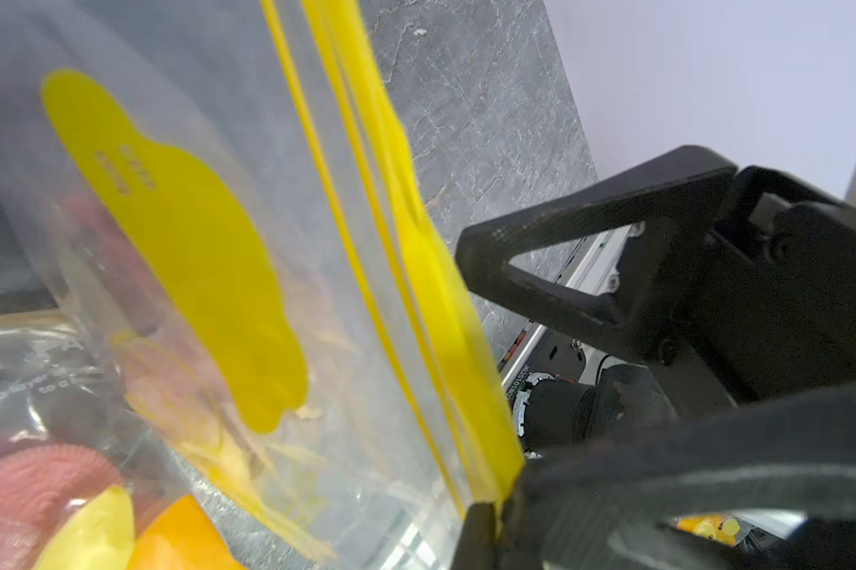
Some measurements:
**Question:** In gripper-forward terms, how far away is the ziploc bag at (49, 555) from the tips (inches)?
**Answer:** It's 0.8 inches.

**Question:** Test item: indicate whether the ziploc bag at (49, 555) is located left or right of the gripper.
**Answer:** It's left for the ziploc bag at (49, 555).

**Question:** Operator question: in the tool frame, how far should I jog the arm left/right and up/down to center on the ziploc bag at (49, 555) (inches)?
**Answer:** Move 5.3 inches left and 1.6 inches down.

